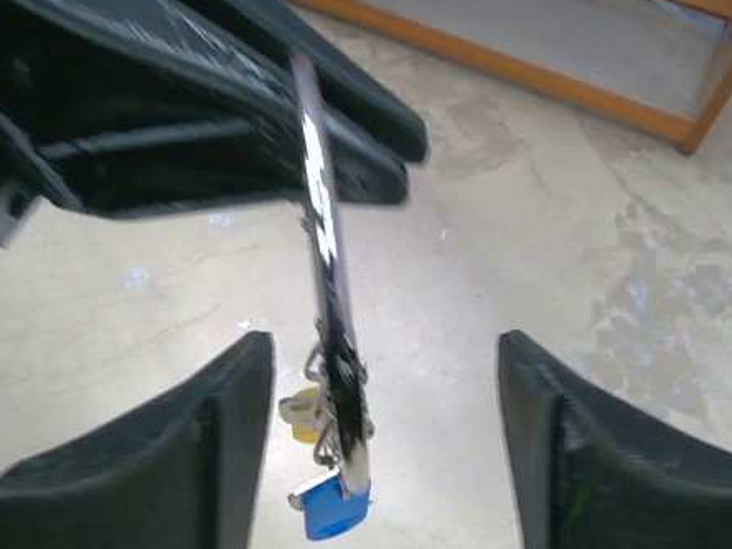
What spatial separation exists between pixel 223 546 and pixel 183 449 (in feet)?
0.092

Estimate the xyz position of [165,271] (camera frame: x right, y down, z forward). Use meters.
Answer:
(-0.137, -0.002, 0.449)

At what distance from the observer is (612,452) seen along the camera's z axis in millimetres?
78

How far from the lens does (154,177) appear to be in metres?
0.155

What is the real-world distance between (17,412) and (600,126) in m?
0.465

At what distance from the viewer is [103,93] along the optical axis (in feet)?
0.448

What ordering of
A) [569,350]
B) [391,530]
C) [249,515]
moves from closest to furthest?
[249,515], [391,530], [569,350]

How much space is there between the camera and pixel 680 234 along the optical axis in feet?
1.510

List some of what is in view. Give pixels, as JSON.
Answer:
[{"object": "keys", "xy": [332, 493]}]

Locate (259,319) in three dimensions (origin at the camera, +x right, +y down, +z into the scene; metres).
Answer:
(-0.070, 0.029, 0.430)

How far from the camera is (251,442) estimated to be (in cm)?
12.5

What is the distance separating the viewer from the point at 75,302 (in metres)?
0.438

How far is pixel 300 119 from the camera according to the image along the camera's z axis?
0.424ft

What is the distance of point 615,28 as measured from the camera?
570mm

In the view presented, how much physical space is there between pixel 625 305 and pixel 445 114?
207 mm

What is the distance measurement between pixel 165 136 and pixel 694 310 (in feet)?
1.302

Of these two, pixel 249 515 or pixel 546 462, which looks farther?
pixel 249 515

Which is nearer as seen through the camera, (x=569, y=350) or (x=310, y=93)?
(x=310, y=93)
